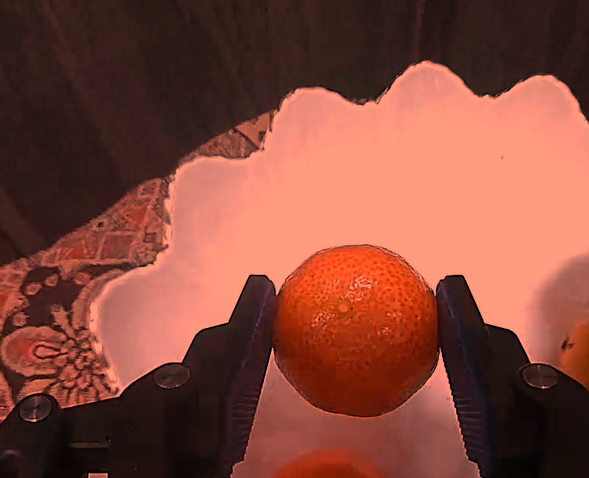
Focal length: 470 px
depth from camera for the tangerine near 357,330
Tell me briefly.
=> I'd estimate 0.11 meters.
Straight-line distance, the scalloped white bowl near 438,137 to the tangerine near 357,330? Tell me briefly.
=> Roughly 0.14 meters in a straight line.
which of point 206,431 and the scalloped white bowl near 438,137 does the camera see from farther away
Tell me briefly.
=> The scalloped white bowl near 438,137 is more distant.
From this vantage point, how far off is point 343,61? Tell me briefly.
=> I'd estimate 0.43 meters.
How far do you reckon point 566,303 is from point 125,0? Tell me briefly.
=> Roughly 0.31 meters in a straight line.
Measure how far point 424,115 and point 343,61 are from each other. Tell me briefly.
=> Straight line: 0.24 meters.
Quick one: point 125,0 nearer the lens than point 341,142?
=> no
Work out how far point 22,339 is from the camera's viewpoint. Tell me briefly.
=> Roughly 0.23 meters from the viewpoint.
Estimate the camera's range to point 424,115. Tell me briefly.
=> 0.21 meters or so.
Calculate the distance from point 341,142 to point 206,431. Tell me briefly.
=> Estimated: 0.16 meters.
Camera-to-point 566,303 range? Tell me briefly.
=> Maybe 0.20 meters.
